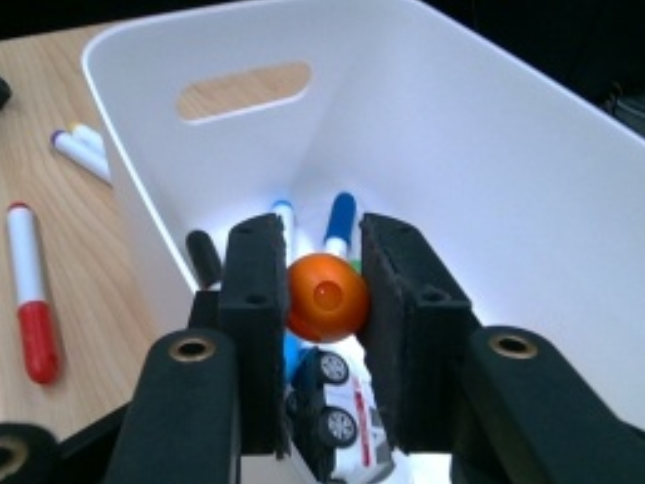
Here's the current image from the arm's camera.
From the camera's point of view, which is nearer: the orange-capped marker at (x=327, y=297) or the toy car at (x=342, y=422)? the orange-capped marker
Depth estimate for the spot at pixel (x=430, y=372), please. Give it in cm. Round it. around 8 centimetres
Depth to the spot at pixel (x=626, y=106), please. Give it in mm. around 1860 millimetres
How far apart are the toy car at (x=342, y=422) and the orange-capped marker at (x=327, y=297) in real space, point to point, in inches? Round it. around 6 inches
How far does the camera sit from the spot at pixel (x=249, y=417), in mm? around 78 millimetres
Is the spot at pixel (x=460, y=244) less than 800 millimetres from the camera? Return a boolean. true
